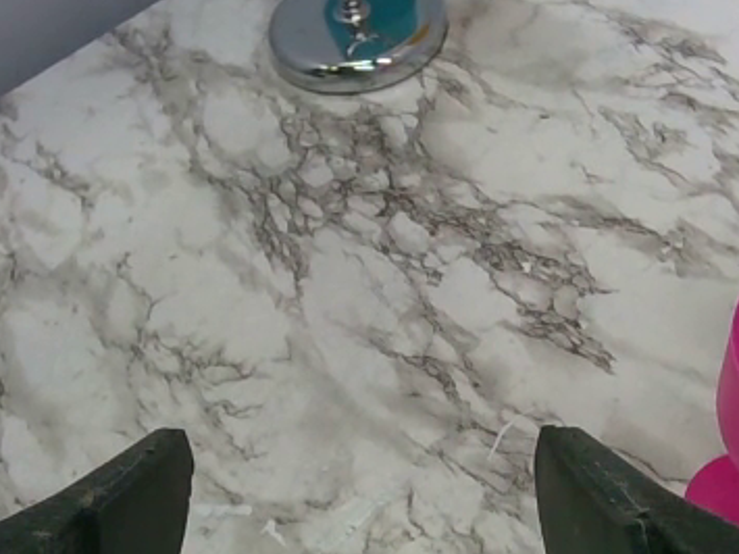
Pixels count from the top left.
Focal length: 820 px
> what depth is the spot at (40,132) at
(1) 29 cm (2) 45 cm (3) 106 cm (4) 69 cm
4
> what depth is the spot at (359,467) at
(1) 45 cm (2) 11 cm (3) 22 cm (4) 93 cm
1
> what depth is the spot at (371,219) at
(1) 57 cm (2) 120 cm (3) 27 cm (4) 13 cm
1
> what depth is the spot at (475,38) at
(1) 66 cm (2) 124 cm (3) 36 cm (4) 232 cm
1
